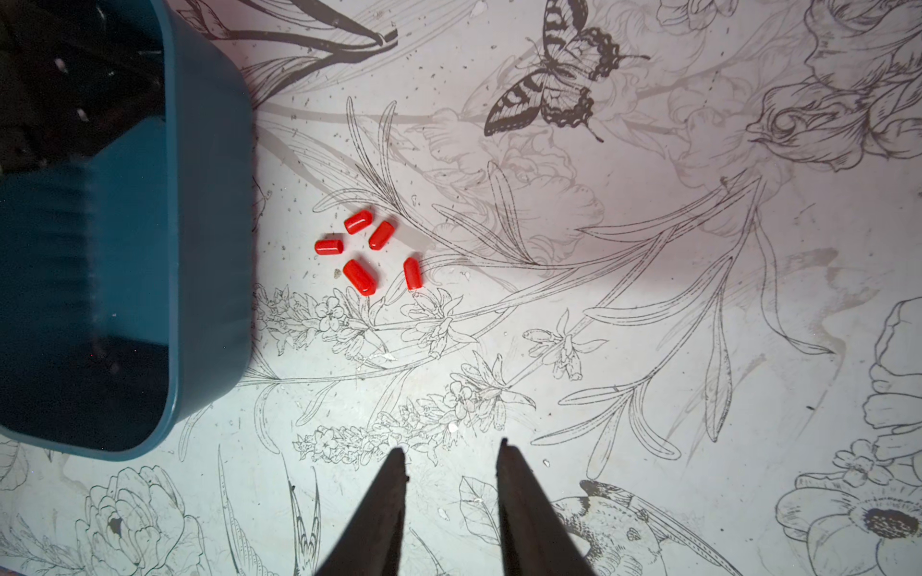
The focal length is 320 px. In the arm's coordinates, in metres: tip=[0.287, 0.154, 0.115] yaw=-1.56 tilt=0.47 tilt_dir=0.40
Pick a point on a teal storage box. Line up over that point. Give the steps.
Teal storage box: pixel (126, 241)
Spot straight below the gripper: (488, 364)
Gap right in the picture ≈ -0.273 m
Gap up in the picture ≈ 0.075 m
Picture right, in the arm's axes = (cos(yaw), sin(yaw)) = (cos(-1.56), sin(-1.56)) = (0.011, -1.000)
Picture up, in the arm's axes = (-sin(yaw), cos(yaw)) = (1.000, 0.011)
Move = gap right * picture right + gap up * picture up = -0.273 * (0.011, -1.000) + 0.075 * (1.000, 0.011) = (0.072, 0.274) m
Target = tip + move = (0.287, 0.154) + (0.072, 0.274) = (0.359, 0.428) m
Distance to move = sqrt(0.072^2 + 0.274^2) = 0.283 m
Already lined up (within 0.02 m)? 0.283 >= 0.02, so no
